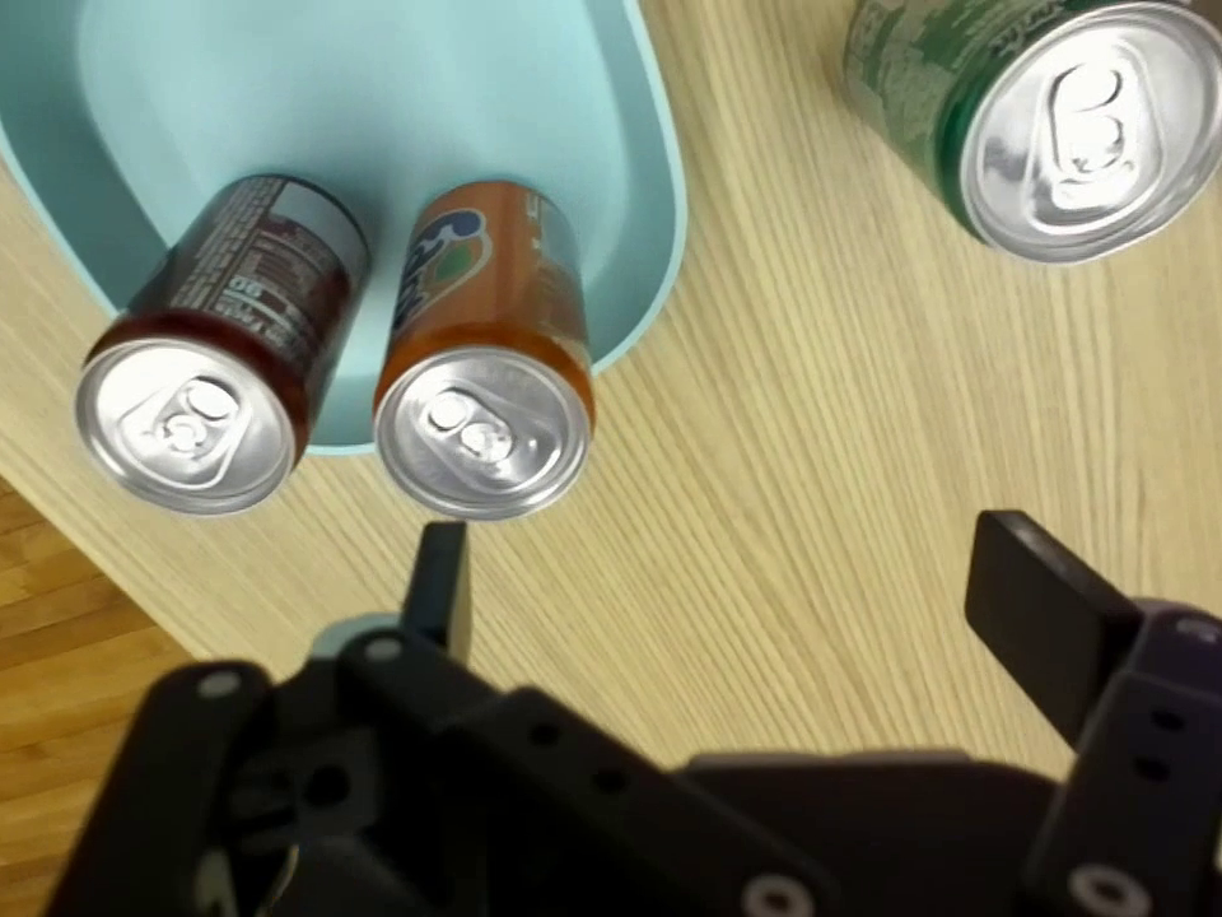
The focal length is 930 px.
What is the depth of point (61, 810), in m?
1.739
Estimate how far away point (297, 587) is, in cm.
40.1
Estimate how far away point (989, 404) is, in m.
0.346
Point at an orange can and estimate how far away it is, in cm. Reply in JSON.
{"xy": [493, 333], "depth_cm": 21.9}
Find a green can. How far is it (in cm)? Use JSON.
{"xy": [1034, 126], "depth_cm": 19.2}
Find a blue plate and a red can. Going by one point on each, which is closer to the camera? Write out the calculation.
Blue plate: at (297, 102), depth ≈ 28.4 cm
Red can: at (245, 311), depth ≈ 22.7 cm
Comparison: 22.7 < 28.4
Answer: red can
